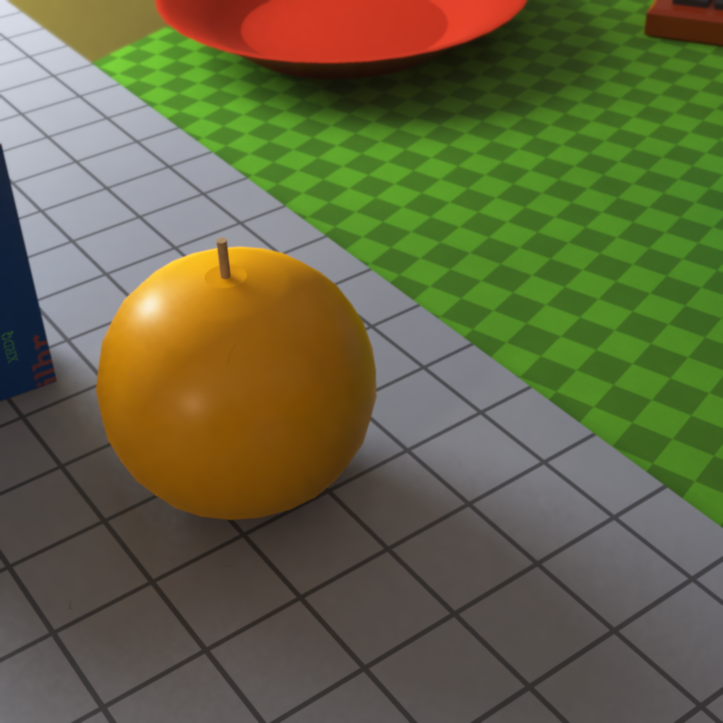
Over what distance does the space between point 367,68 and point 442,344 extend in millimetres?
189

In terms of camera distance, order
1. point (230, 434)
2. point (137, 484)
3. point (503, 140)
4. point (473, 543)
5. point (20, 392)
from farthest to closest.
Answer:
1. point (503, 140)
2. point (20, 392)
3. point (137, 484)
4. point (473, 543)
5. point (230, 434)

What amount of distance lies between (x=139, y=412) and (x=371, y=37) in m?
0.330

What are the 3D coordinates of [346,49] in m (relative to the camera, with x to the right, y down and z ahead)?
(-0.007, -0.143, 0.557)

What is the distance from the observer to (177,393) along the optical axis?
28.2cm

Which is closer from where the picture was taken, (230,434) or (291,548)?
(230,434)

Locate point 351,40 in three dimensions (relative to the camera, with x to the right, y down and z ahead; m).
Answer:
(-0.005, -0.149, 0.565)

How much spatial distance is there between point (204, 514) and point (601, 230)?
201 millimetres

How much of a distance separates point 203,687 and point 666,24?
402mm

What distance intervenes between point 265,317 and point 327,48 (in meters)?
0.304

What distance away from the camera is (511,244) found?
430 millimetres

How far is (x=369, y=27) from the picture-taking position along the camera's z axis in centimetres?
57.7

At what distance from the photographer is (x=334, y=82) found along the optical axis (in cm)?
53.9

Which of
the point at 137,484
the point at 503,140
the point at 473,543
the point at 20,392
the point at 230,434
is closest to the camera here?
the point at 230,434

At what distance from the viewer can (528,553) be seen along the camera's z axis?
12.20 inches

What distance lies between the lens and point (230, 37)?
564 mm

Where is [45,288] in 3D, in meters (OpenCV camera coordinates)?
(-0.107, -0.025, 0.412)

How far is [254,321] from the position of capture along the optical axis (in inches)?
11.23

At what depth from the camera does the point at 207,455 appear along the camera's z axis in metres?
0.284

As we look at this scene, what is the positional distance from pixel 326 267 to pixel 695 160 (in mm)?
160

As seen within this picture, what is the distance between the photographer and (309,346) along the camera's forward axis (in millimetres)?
288

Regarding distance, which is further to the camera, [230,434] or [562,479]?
[562,479]

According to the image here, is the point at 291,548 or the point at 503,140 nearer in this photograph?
the point at 291,548
